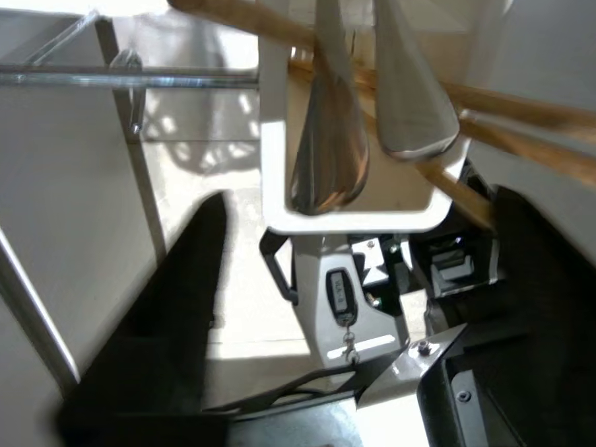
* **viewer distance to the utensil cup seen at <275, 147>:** 0.159 m.
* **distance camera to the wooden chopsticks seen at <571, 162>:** 0.106 m.
